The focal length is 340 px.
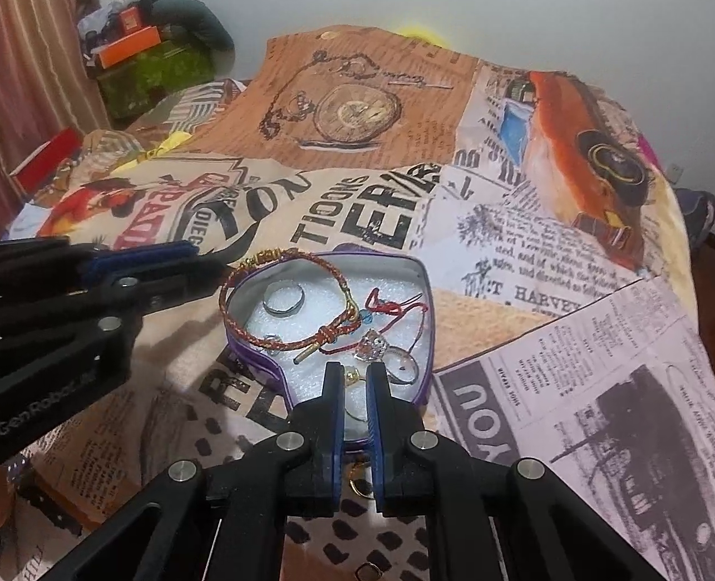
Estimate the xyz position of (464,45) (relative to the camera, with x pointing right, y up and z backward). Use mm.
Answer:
(409, 921, -1008)

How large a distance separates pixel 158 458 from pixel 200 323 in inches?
3.12

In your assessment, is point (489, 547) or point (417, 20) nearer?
point (489, 547)

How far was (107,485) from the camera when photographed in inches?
4.38

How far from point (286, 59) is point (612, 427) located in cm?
67.1

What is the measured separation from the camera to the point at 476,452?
0.449ft

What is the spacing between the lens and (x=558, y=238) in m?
0.222

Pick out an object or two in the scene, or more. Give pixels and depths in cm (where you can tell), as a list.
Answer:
- small gold ring (351, 377)
- red-and-gold braided bracelet (248, 278)
- purple heart-shaped tin (429, 311): 15.2 cm
- red cord bracelet (399, 309)
- silver ring (283, 299)

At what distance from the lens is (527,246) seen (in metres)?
0.211

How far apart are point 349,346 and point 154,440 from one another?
105 millimetres

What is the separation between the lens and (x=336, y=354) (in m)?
0.150

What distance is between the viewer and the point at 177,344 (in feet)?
0.552

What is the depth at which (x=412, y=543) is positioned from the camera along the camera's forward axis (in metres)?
0.112

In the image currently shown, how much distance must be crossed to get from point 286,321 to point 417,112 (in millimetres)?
400

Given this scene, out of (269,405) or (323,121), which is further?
(323,121)

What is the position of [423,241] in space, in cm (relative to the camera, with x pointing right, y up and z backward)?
(4.2, 3.1, -21.5)

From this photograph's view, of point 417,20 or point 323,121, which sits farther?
point 417,20

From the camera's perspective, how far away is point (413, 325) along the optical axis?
0.153 meters
